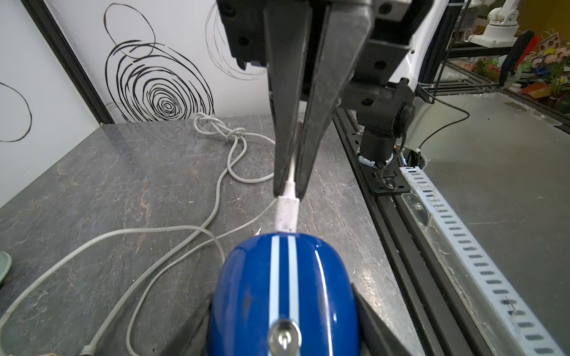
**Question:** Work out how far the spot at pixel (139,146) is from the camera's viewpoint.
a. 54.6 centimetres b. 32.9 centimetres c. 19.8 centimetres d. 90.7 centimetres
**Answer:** a. 54.6 centimetres

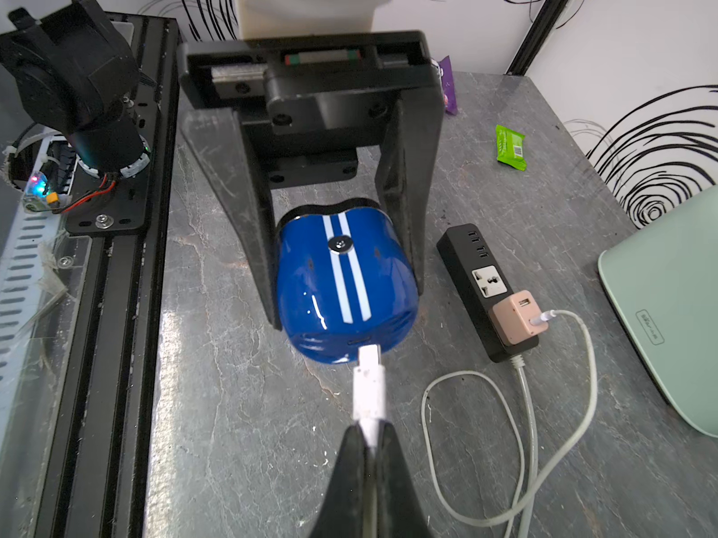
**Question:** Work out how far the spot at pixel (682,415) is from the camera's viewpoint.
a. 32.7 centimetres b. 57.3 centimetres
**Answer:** a. 32.7 centimetres

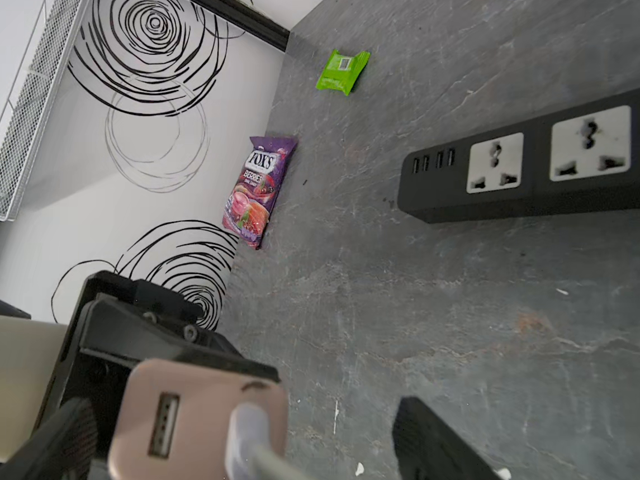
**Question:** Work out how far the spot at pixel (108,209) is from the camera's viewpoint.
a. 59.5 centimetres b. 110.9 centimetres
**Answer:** a. 59.5 centimetres

